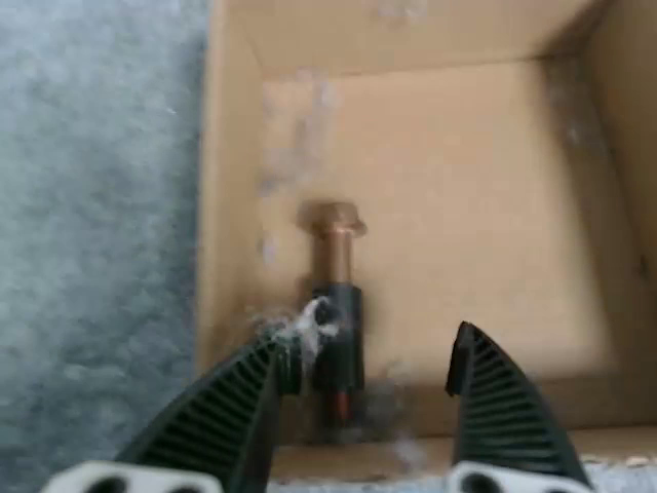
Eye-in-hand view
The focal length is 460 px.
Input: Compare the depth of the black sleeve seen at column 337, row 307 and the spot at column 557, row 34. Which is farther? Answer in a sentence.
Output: The spot at column 557, row 34 is deeper.
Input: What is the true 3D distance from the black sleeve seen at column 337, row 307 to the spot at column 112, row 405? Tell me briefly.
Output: approx 9.2 cm
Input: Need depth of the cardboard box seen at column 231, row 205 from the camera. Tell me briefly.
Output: 15.4 cm, roughly.
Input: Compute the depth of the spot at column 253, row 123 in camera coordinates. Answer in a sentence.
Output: I'd say 19.0 cm.
